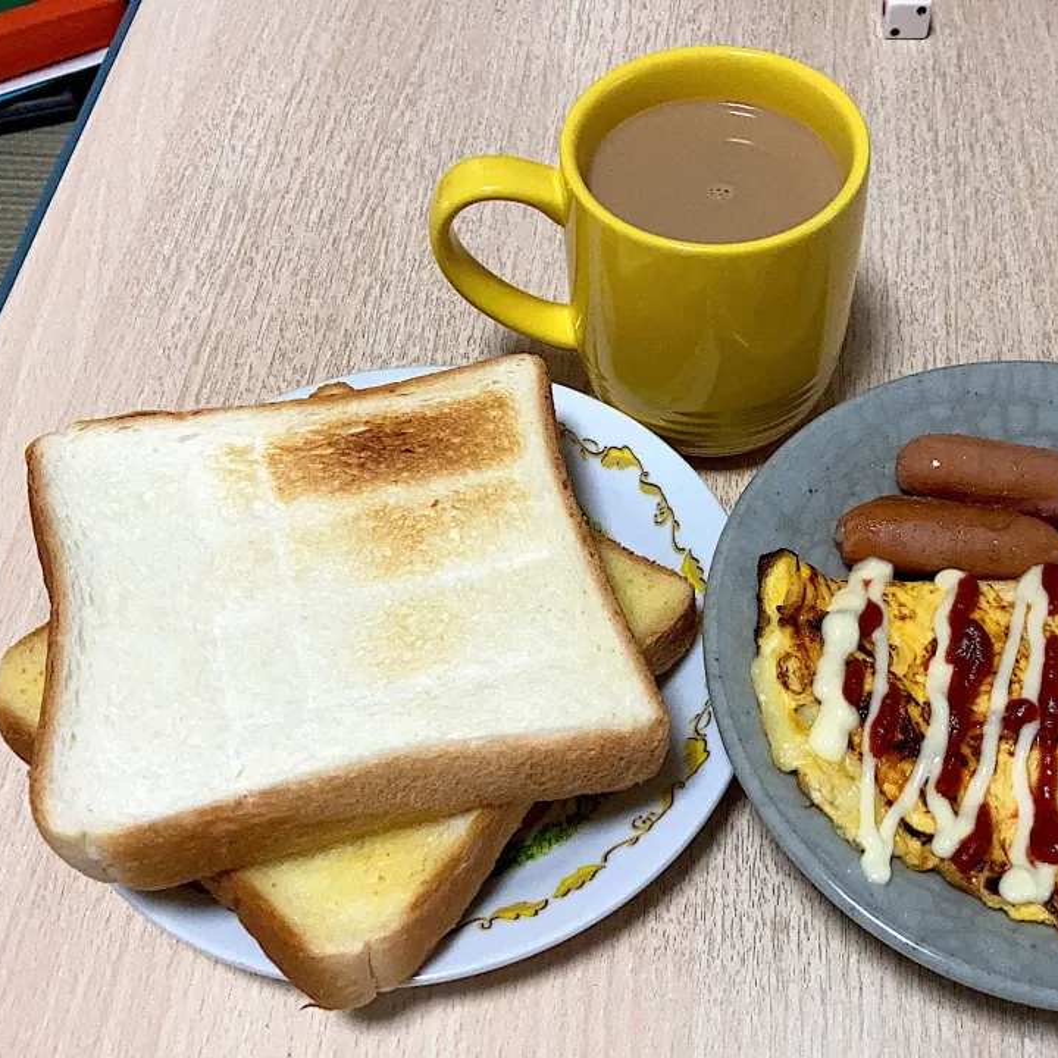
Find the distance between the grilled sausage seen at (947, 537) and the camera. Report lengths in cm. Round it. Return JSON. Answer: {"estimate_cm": 38}
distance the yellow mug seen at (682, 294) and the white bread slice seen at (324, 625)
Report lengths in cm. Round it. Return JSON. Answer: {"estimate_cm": 11}
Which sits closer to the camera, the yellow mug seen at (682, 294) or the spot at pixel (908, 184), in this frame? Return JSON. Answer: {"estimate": "yellow mug seen at (682, 294)"}
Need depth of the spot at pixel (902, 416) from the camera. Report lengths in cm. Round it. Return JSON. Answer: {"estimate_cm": 40}
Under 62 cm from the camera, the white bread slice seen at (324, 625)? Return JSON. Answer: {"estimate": true}
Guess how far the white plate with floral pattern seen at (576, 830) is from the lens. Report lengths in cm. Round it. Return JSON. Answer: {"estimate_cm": 37}
